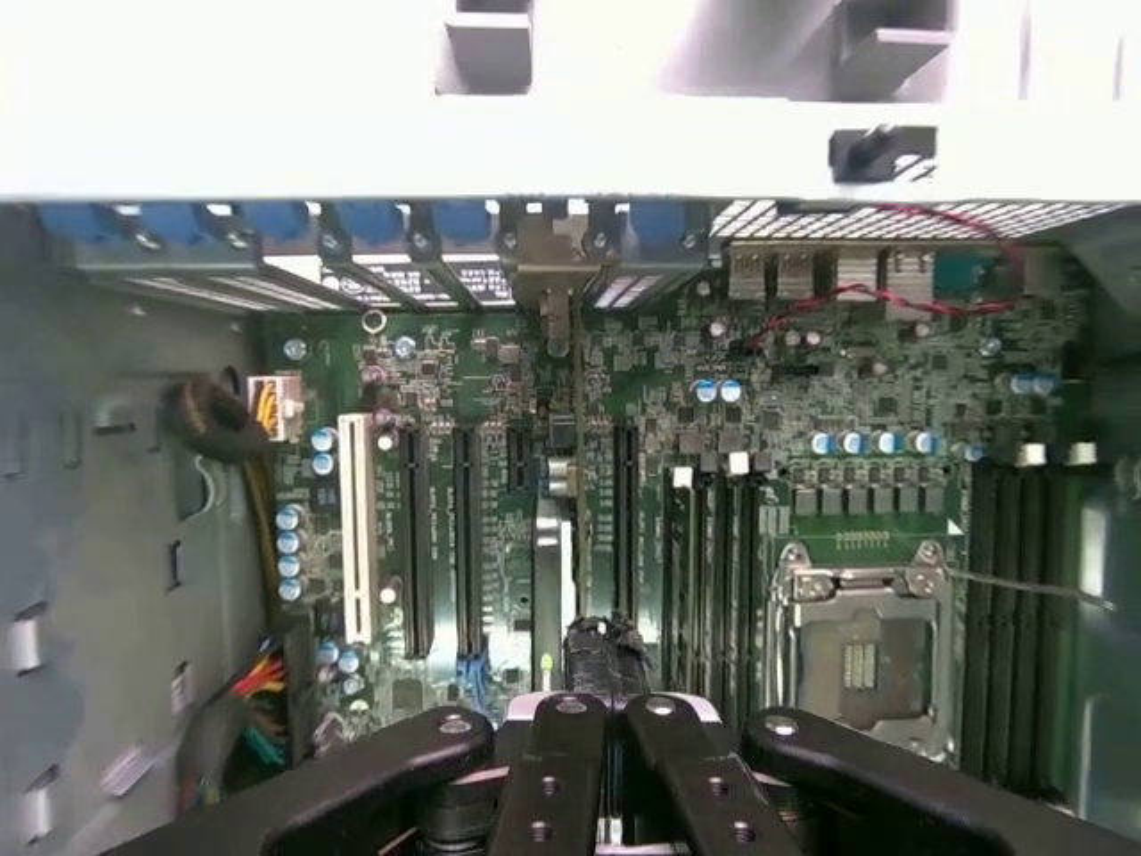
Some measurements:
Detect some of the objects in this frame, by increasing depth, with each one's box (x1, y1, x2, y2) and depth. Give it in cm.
- white PCI slot: [337, 414, 380, 644], 25.8 cm
- blue capacitor: [312, 453, 335, 476], 26.2 cm
- blue capacitor: [310, 426, 337, 453], 26.2 cm
- blue capacitor: [276, 531, 301, 556], 26.3 cm
- blue capacitor: [275, 505, 303, 531], 26.3 cm
- blue capacitor: [694, 380, 718, 403], 26.5 cm
- black RAM slot: [613, 426, 638, 621], 26.5 cm
- blue capacitor: [316, 638, 341, 665], 26.9 cm
- blue capacitor: [337, 649, 360, 674], 26.9 cm
- blue capacitor: [809, 432, 836, 455], 27.0 cm
- black RAM slot: [398, 430, 435, 660], 27.0 cm
- black RAM slot: [453, 428, 485, 656], 27.2 cm
- black RAM slot: [710, 473, 736, 719], 27.7 cm
- black RAM slot: [961, 462, 1002, 778], 27.9 cm
- silver CPU socket: [765, 540, 954, 760], 28.1 cm
- black RAM slot: [984, 469, 1023, 783], 28.5 cm
- black RAM slot: [1002, 471, 1048, 794], 28.7 cm

